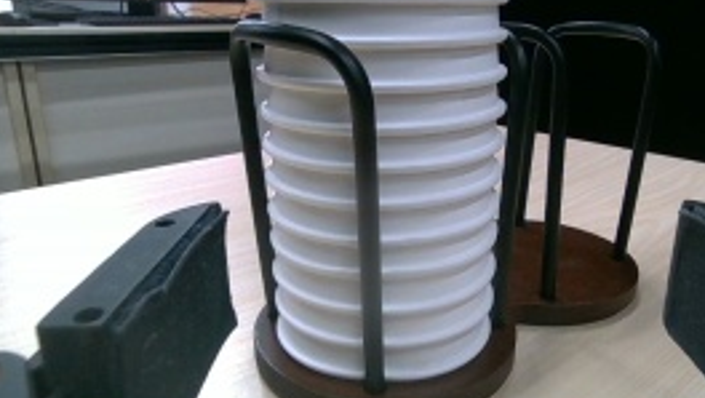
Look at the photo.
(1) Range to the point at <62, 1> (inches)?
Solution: Roughly 62.7in.
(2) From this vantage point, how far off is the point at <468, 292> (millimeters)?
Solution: Roughly 200mm.
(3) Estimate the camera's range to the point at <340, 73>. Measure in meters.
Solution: Roughly 0.155m.
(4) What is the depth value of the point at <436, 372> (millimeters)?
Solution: Roughly 201mm.
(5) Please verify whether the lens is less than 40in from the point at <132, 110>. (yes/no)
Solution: No.
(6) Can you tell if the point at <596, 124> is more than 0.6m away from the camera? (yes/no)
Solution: Yes.
